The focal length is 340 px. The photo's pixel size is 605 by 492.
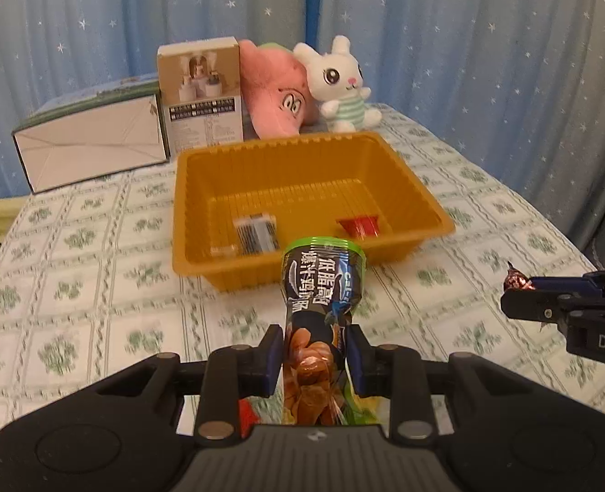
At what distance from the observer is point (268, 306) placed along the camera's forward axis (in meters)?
0.316

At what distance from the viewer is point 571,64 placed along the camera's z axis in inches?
27.41

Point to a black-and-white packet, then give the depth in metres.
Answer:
[256, 233], 0.356 metres

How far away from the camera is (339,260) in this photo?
167 millimetres

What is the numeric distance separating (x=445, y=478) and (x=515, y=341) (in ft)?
1.001

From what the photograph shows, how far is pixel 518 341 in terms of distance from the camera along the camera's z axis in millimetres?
279

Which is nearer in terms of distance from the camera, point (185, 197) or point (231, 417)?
point (231, 417)

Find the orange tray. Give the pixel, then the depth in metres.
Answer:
(412, 175), 0.376 metres

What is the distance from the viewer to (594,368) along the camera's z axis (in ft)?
0.791

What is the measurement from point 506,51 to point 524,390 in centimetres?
95.2

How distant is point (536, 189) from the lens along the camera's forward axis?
100.9cm

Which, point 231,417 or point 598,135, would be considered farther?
point 598,135

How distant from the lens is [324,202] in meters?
0.434

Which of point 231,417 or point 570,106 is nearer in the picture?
point 231,417

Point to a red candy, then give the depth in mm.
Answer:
[358, 224], 361 mm

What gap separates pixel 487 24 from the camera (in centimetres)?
64.3

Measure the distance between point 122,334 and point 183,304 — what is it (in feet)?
0.224

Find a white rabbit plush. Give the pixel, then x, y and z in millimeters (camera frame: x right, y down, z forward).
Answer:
[344,83], at (68, -273, 524)

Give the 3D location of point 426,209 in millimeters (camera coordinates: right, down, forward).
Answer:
(131, -39, 343)

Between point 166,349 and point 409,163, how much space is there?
451mm

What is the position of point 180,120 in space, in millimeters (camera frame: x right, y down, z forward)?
(-199, -203, 505)

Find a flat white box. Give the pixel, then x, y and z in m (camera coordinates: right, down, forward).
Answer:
(91,142), at (-0.337, -0.164, 0.451)

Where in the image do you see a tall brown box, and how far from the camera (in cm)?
(202,93), 48.9 cm
